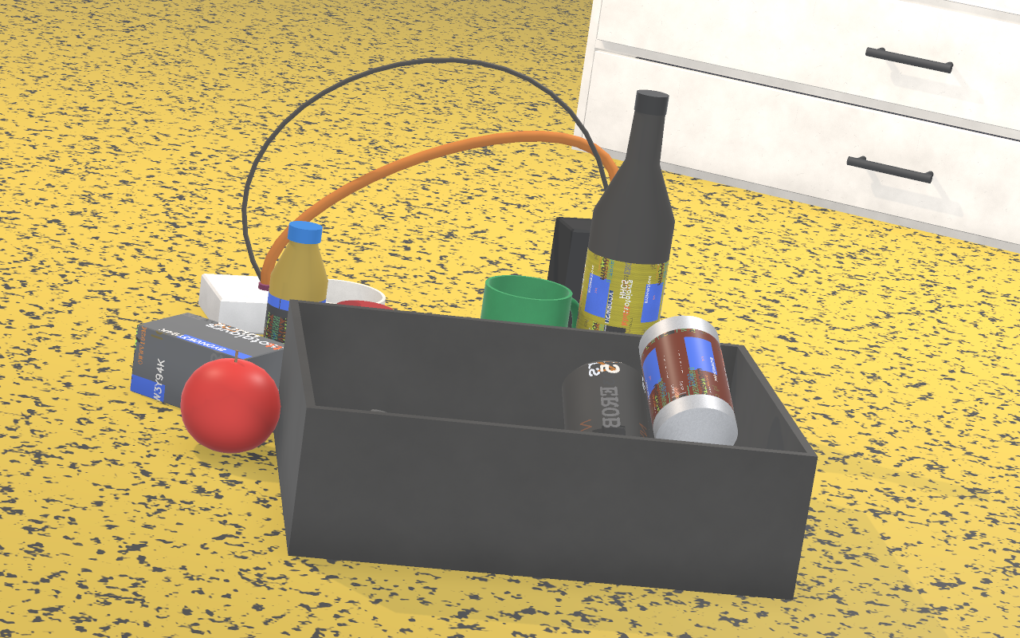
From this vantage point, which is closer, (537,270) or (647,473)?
(647,473)

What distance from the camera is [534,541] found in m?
2.251

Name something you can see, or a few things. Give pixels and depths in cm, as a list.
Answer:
- bottle (687, 382): 231.7 cm

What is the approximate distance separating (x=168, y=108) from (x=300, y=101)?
22.0cm

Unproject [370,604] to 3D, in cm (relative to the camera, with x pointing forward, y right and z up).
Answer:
(215.6, -10.3, -21.2)

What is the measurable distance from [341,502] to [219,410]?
0.220 m

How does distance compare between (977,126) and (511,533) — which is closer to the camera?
(511,533)

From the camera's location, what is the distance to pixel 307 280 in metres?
2.573

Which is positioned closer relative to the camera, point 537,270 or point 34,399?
point 34,399

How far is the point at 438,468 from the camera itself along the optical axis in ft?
7.301

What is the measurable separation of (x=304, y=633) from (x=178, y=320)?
568 millimetres

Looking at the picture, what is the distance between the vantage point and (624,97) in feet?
12.362

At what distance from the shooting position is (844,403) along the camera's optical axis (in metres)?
2.845

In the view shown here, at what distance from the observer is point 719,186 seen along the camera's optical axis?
12.242ft

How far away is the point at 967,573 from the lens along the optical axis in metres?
2.409

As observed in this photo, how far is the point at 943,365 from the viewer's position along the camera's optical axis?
3034 millimetres

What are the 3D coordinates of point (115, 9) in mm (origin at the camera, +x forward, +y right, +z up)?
(4345, -590, 463)

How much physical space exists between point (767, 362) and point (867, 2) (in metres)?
0.807
